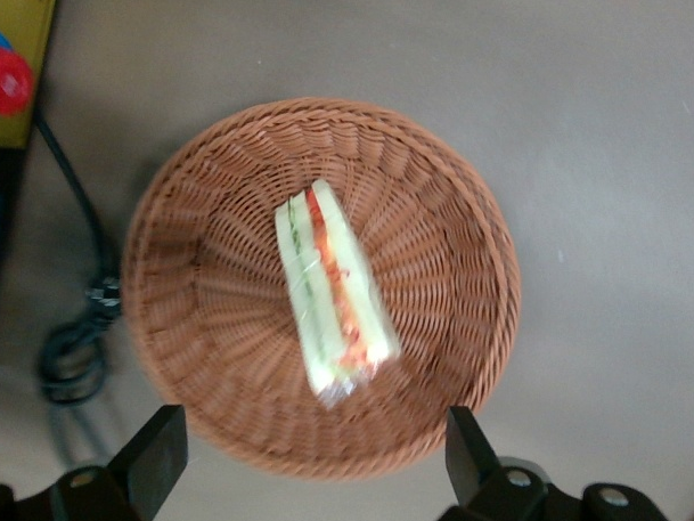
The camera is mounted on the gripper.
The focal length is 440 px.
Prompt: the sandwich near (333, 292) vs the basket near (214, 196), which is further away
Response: basket

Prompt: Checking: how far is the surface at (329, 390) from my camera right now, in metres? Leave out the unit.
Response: 0.254

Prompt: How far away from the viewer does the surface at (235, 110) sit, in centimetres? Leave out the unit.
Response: 35.0

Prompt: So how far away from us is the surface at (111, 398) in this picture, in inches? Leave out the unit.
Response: 16.1

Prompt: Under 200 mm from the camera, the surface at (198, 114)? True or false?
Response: false

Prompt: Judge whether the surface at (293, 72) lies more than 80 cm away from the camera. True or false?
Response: false

